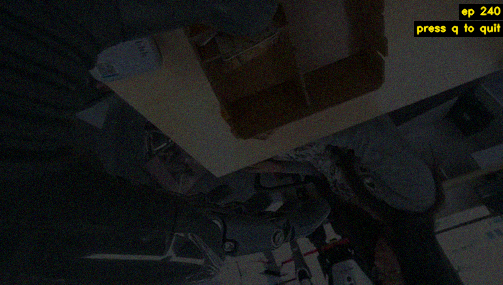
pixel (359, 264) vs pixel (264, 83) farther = Pixel (359, 264).
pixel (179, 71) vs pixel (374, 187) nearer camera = Pixel (179, 71).
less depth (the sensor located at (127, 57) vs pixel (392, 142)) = The sensor located at (127, 57).
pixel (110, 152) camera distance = 115.1 cm.
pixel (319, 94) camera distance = 32.7 cm.
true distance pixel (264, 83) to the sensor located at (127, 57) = 17.1 cm.
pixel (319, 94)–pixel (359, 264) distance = 163.7 cm.
